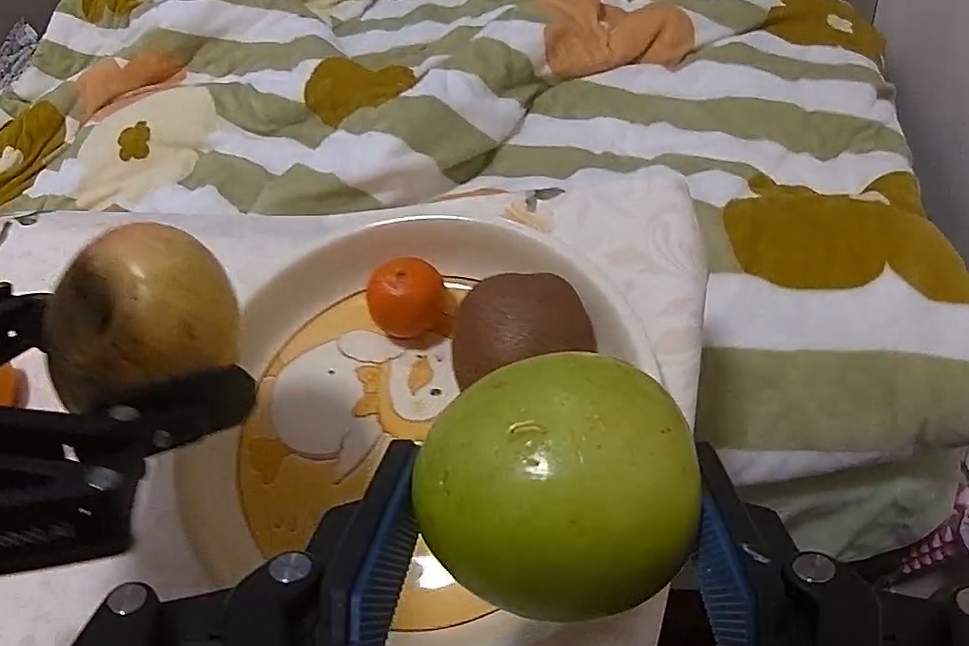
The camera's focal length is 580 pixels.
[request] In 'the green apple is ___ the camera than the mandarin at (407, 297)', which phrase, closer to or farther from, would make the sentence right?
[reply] closer to
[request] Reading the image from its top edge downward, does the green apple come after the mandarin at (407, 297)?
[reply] yes
